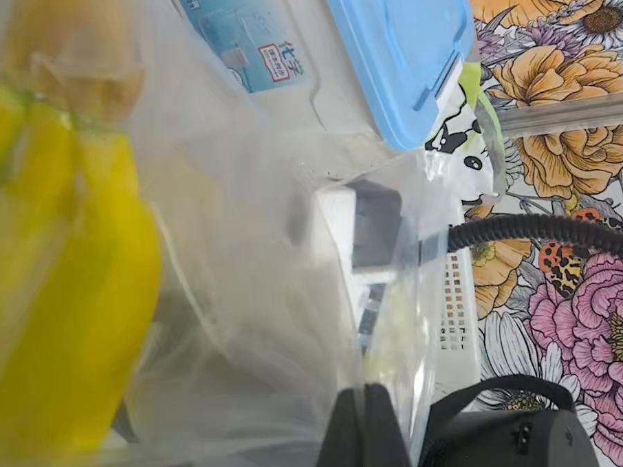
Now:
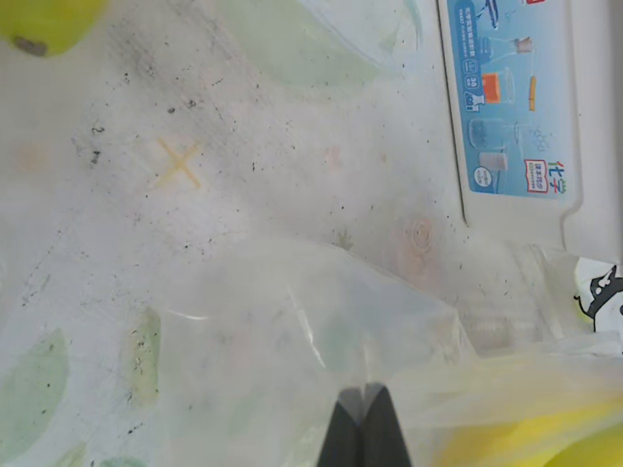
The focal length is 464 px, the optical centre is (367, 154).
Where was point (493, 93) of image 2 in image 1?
out of view
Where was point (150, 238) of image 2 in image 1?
out of view
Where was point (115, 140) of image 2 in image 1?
out of view
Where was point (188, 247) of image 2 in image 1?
out of view
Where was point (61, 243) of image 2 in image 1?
out of view
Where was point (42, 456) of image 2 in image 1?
out of view
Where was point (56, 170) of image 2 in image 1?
out of view
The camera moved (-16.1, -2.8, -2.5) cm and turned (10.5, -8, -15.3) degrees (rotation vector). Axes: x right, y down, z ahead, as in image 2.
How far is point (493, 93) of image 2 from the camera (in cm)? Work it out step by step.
In image 1: out of view, so can't triangulate
Depth ≈ 41.8 cm
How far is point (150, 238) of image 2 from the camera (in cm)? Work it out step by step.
In image 1: out of view, so can't triangulate
Depth ≈ 22.2 cm
